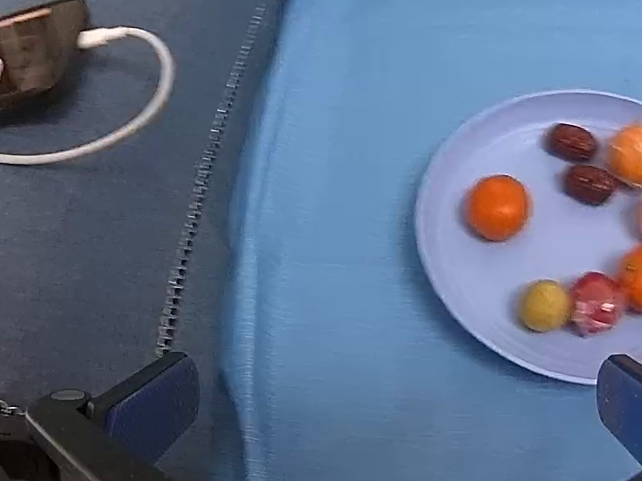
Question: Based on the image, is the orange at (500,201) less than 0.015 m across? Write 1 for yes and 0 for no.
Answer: 0

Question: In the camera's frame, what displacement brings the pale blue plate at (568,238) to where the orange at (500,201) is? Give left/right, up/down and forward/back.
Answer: left 0.041 m; up 0.021 m; back 0.008 m

